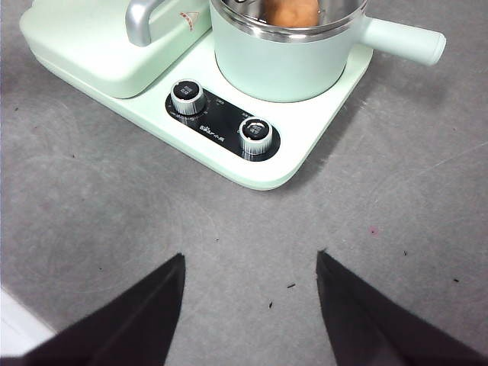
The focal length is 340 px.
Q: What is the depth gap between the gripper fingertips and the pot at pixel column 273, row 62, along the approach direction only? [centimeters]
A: 23.9 centimeters more.
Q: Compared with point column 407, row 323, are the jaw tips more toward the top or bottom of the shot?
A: The jaw tips are closer to the top edge than point column 407, row 323.
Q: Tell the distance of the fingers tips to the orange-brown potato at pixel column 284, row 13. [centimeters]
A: Roughly 28.3 centimeters.
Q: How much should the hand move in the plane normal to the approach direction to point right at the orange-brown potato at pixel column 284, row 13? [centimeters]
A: Shift 3.2 centimeters right and 10.3 centimeters up.
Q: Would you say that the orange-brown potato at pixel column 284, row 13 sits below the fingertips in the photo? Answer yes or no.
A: No.
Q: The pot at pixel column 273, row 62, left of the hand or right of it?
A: Looks like right.
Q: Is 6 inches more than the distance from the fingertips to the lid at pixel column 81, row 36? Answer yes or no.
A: no
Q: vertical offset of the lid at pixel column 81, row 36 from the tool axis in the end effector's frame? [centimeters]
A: Move 8.3 centimeters up.
